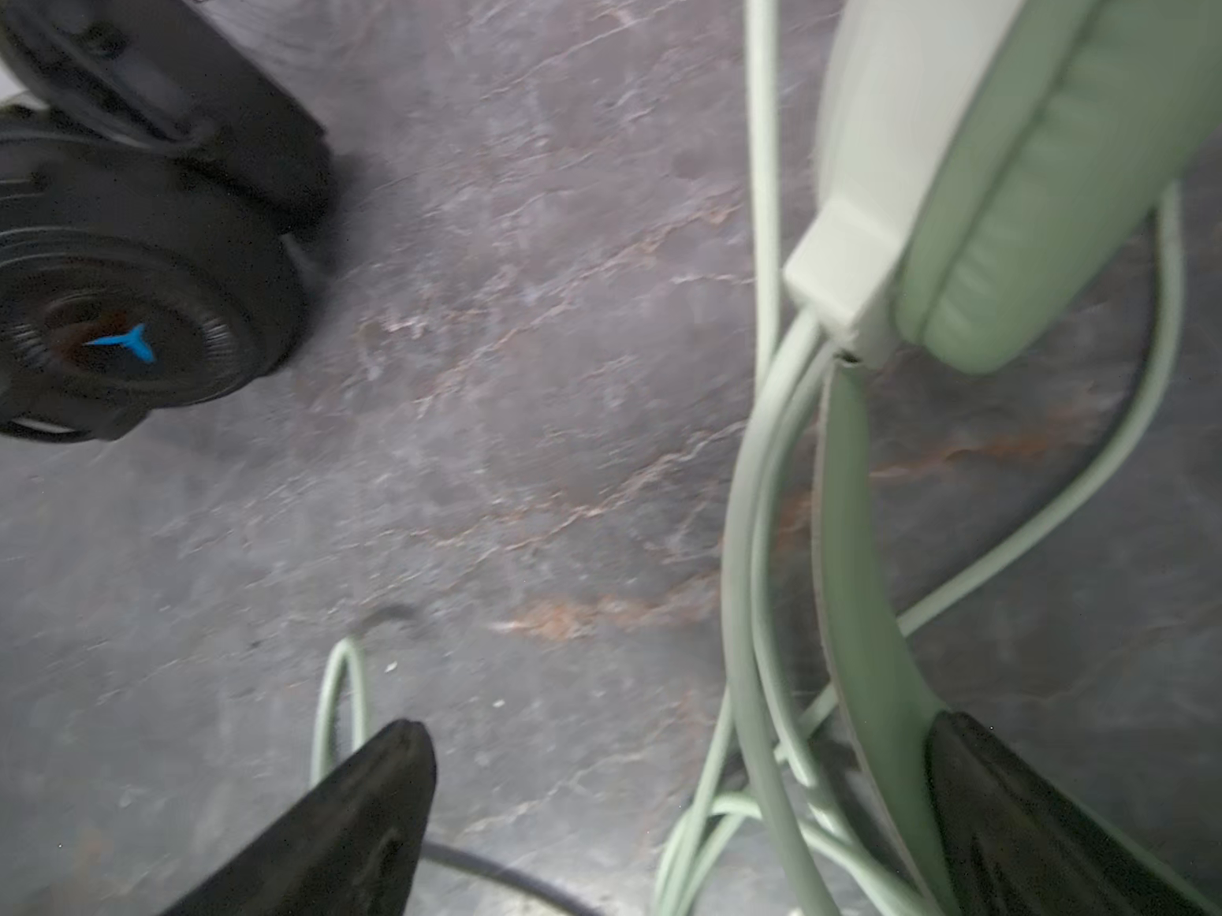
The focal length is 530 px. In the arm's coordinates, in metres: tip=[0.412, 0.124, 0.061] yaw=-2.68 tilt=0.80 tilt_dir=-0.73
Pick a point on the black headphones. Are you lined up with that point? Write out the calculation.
Black headphones: pixel (123, 293)
Where the gripper would land if lowered vertically: (738, 692)
Error right in the image ≈ -0.185 m
Error up in the image ≈ 0.113 m
Image right, in the arm's axes = (cos(yaw), sin(yaw)) = (cos(-2.68), sin(-2.68)) = (-0.895, -0.445)
Image up, in the arm's axes = (-sin(yaw), cos(yaw)) = (0.445, -0.895)
Move = error right × image right + error up × image up = -0.185 × (-0.895, -0.445) + 0.113 × (0.445, -0.895) = (0.216, -0.019) m
Goal = tip + move = (0.412, 0.124) + (0.216, -0.019) = (0.628, 0.105) m
Distance to move = √(0.216² + (-0.019)²) = 0.217 m
Lined up (within 0.02 m)? 0.217 ≥ 0.02, so no
